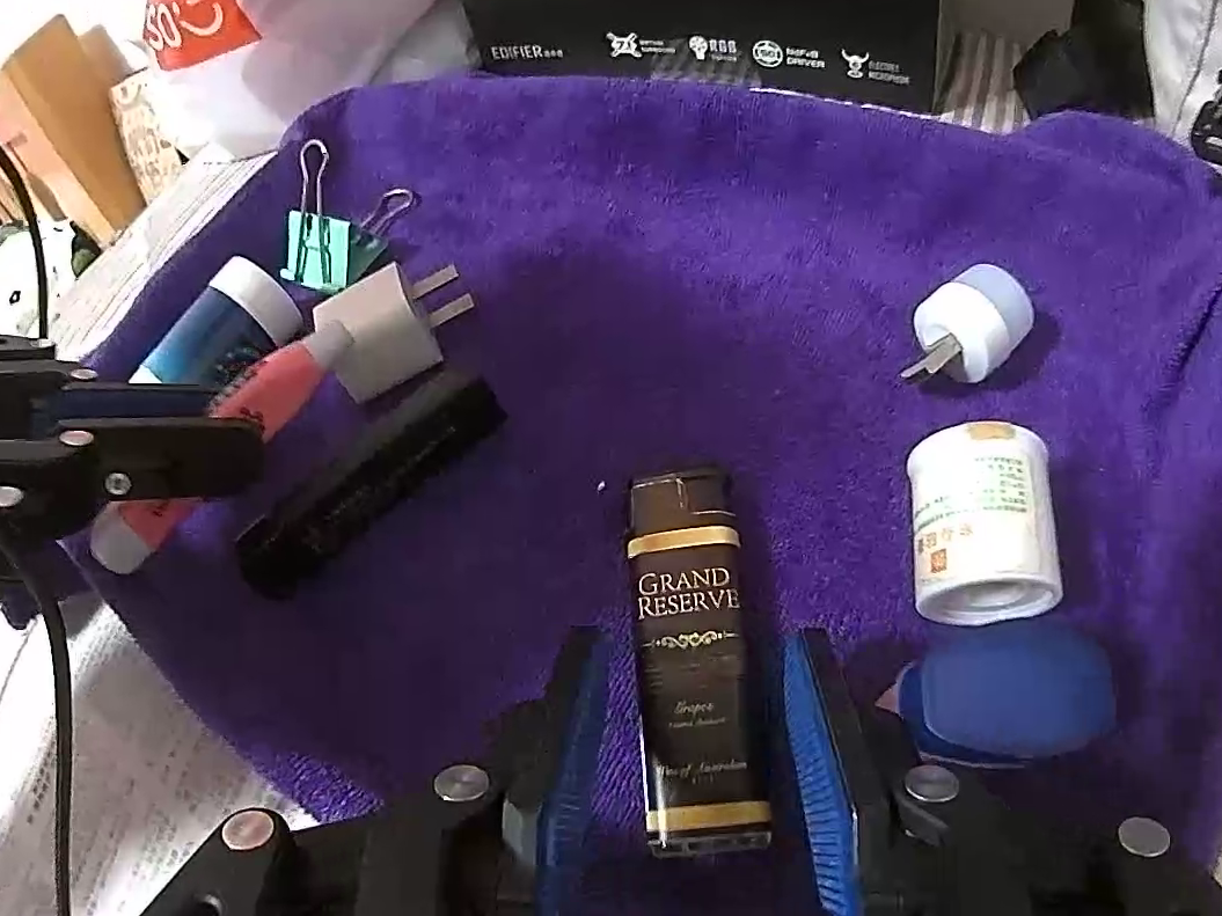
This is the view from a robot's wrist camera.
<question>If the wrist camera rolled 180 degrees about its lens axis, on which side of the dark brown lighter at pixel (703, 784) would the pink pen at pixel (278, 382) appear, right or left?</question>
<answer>right</answer>
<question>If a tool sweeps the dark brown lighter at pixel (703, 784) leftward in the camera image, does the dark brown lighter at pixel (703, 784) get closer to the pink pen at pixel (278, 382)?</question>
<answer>yes</answer>
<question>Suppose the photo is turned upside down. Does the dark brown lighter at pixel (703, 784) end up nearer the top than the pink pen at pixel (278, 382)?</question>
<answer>yes</answer>
